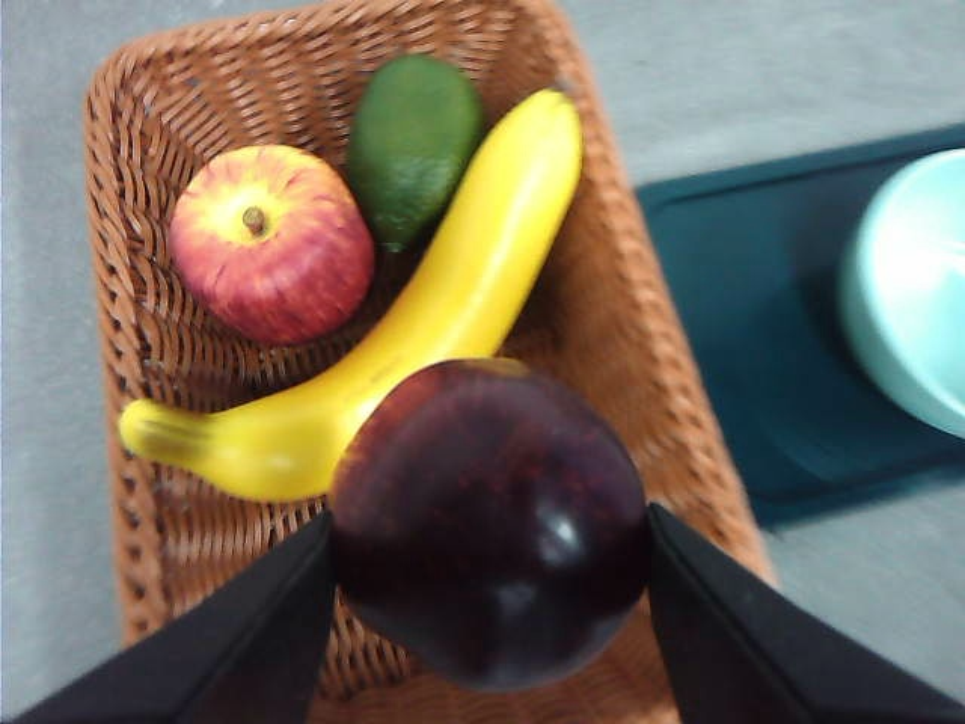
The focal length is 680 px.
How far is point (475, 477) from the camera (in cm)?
10.2
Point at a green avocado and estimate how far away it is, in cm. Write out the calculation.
Location: (412, 144)
Edges: (368, 224), (448, 63)
Span in the image = sqrt((448 - 368)**2 + (224 - 63)**2) = 180 px
True span ~ 7.4 cm
Depth = focal length * true span / span in the image = 680 * 7.4 / 180 = 28.0 cm
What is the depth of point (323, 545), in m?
0.108
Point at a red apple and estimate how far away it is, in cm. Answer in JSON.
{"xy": [272, 242], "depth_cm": 23.5}
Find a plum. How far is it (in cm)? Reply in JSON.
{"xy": [490, 521], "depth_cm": 9.9}
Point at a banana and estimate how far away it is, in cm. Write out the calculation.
Location: (400, 332)
Edges: (194, 473), (578, 177)
Span in the image = sqrt((578 - 194)**2 + (473 - 177)**2) = 485 px
True span ~ 17.2 cm
Depth = focal length * true span / span in the image = 680 * 17.2 / 485 = 24.1 cm
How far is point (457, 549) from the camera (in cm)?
9.9
